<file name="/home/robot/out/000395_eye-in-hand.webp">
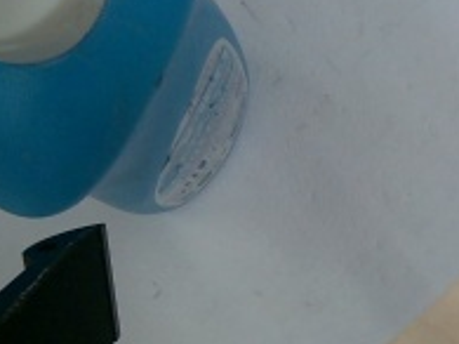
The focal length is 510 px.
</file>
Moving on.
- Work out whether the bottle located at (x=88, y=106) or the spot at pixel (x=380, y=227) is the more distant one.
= spot at pixel (x=380, y=227)
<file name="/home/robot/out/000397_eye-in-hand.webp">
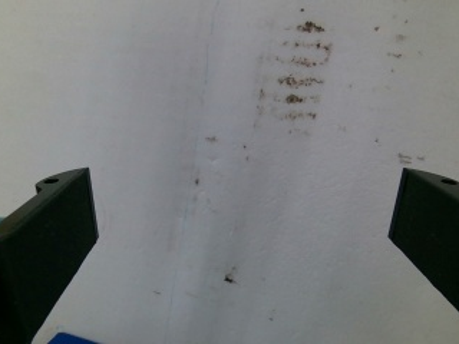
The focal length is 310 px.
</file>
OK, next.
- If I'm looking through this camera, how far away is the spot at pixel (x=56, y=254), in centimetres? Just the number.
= 7.4
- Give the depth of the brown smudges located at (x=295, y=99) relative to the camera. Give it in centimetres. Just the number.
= 20.6
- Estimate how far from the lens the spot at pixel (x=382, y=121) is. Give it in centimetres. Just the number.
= 20.2
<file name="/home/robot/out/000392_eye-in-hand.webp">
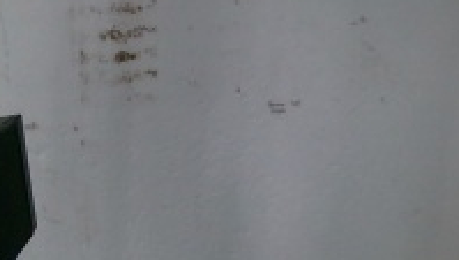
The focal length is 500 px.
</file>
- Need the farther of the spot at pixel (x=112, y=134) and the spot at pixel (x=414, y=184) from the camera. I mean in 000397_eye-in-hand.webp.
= spot at pixel (x=112, y=134)
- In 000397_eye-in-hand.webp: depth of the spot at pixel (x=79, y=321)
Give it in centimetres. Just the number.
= 24.7
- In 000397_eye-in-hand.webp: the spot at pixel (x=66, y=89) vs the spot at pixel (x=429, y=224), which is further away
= spot at pixel (x=66, y=89)
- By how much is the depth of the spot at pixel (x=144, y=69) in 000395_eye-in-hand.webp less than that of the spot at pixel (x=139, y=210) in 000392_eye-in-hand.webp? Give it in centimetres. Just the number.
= 14.3
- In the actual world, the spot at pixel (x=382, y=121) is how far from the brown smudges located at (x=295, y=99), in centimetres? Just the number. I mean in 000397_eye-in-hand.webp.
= 5.7
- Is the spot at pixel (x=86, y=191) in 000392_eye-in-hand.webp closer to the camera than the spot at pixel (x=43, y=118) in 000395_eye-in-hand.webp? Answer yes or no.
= No.
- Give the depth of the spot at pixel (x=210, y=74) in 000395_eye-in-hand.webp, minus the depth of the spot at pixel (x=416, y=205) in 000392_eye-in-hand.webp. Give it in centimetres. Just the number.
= -8.1
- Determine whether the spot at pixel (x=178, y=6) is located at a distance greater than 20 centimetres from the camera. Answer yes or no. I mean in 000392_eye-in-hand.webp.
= Yes.
